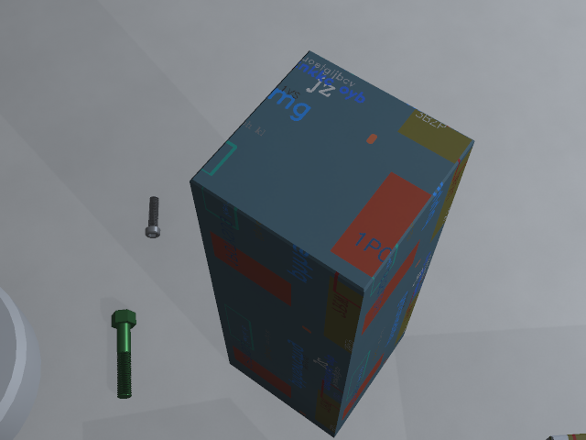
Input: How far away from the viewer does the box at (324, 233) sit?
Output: Approximately 0.251 m
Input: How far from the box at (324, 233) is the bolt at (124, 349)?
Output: Approximately 0.216 m
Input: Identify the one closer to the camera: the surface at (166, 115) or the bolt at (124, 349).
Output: The bolt at (124, 349)
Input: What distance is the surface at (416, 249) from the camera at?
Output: Approximately 0.291 m
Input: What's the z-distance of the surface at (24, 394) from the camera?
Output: Approximately 0.404 m
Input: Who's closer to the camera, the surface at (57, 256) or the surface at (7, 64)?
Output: The surface at (57, 256)
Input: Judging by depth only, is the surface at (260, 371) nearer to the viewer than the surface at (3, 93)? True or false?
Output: True
